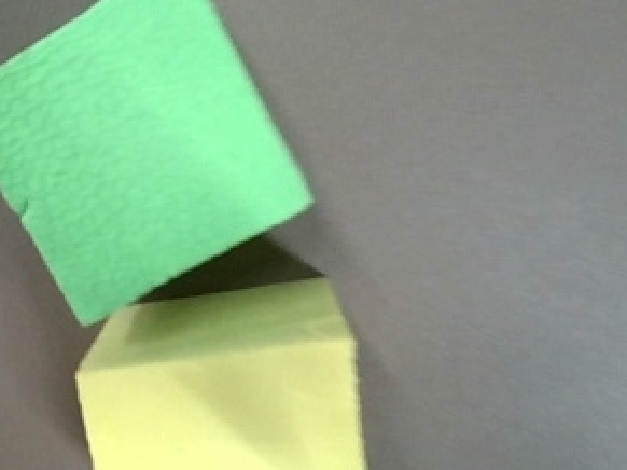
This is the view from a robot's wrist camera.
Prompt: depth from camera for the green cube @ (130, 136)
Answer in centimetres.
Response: approx. 17.6 centimetres

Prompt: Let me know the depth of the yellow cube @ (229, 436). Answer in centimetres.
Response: approx. 18.7 centimetres

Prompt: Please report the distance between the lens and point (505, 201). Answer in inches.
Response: approx. 9.6 inches

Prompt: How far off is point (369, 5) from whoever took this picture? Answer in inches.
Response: approx. 9.2 inches

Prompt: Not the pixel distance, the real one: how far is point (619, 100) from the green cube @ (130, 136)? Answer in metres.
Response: approx. 0.139 metres

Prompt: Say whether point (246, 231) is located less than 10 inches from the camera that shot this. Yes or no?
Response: yes

